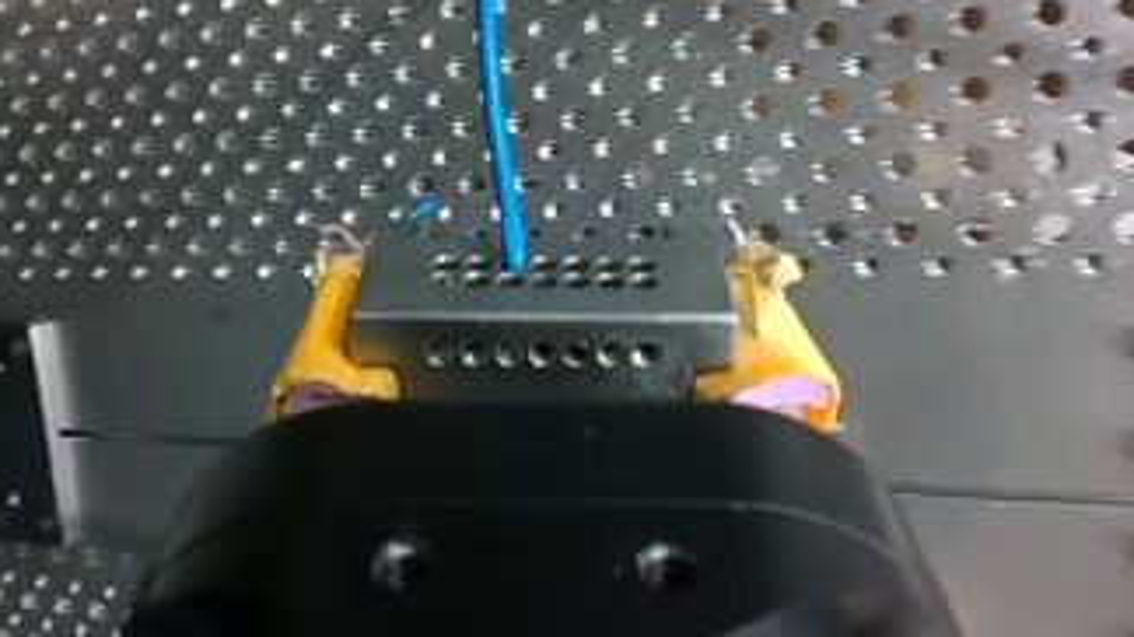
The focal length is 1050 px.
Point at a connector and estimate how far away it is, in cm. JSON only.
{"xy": [596, 330], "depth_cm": 11.5}
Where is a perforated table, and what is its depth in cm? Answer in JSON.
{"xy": [936, 8], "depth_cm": 31.8}
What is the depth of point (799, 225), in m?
0.34
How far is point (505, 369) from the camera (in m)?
0.12
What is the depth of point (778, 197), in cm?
34.6
